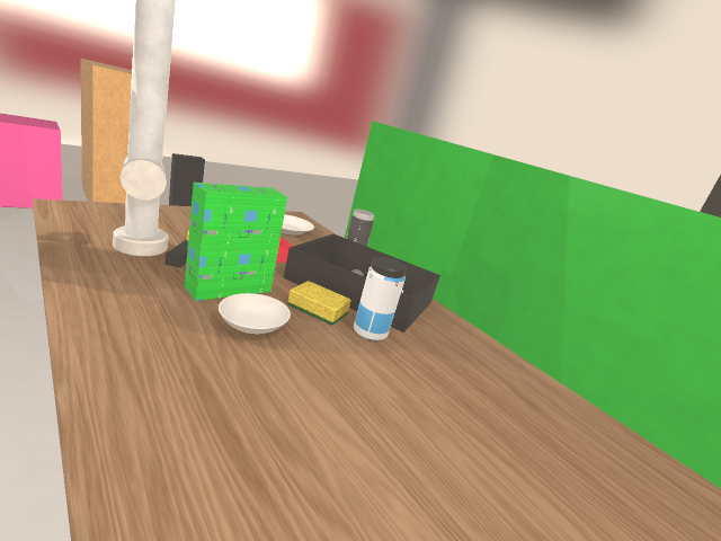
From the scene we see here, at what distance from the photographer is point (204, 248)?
0.693 m

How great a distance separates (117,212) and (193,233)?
0.465 meters

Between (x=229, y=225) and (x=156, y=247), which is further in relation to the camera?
(x=156, y=247)

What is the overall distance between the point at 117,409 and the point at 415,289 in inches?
26.33

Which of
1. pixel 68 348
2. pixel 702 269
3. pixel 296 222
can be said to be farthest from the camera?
pixel 296 222

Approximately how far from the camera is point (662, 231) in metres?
0.828

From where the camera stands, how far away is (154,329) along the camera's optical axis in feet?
2.039

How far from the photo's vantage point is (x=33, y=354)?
1.401 m

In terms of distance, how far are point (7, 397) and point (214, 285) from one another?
3.290ft

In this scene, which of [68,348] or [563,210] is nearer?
[68,348]

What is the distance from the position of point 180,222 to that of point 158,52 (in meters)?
0.456

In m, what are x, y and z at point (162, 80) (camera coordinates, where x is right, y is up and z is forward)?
(-0.366, 0.352, 0.741)

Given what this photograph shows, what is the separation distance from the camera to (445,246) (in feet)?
4.133

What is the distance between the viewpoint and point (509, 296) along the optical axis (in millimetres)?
1100

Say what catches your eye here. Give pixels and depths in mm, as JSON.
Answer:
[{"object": "jar", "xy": [380, 299], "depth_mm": 710}, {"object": "block", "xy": [177, 255], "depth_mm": 824}, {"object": "box", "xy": [232, 239], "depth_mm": 720}, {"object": "bowl", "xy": [254, 312], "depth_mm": 730}]

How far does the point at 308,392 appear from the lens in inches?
22.57

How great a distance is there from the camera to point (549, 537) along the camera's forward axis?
450 millimetres

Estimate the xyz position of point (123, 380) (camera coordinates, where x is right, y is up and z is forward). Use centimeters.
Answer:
(-30.3, -14.0, 51.1)
